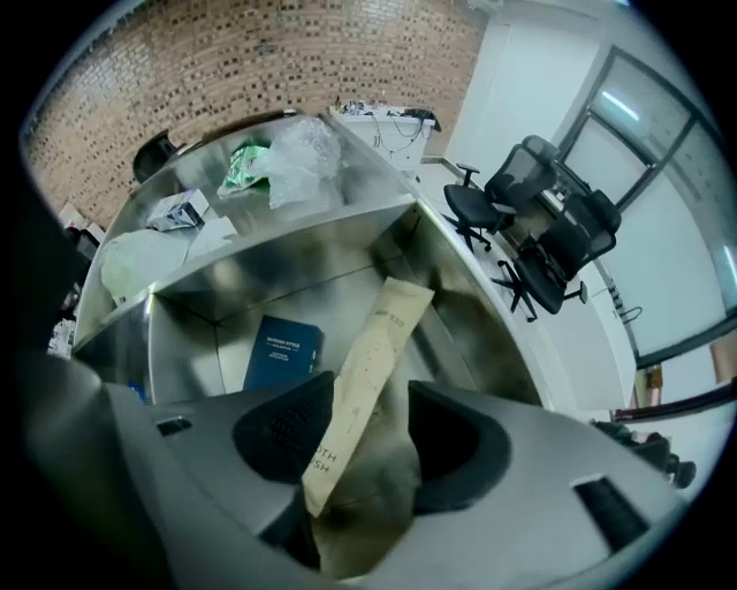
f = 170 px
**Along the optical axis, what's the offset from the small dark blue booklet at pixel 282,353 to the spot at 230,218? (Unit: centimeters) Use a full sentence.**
The spot at 230,218 is more remote from the camera than the small dark blue booklet at pixel 282,353 by 8.5 cm.

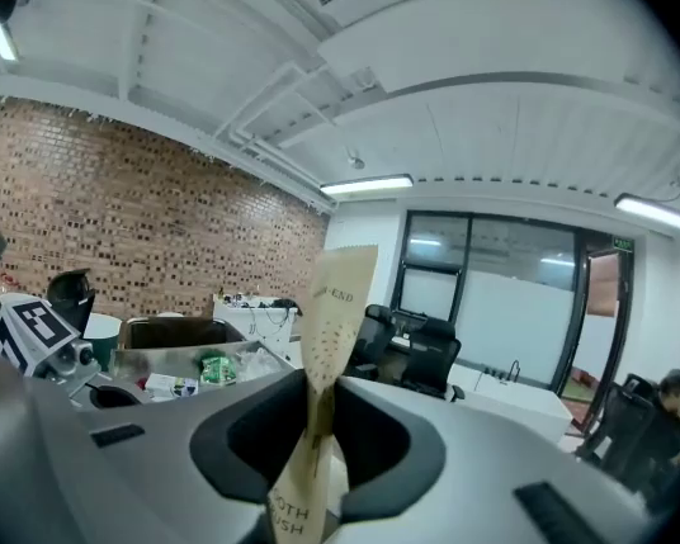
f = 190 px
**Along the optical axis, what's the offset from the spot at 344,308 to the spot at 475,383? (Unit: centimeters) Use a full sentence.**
The spot at 475,383 is more remote from the camera than the spot at 344,308 by 171.2 cm.

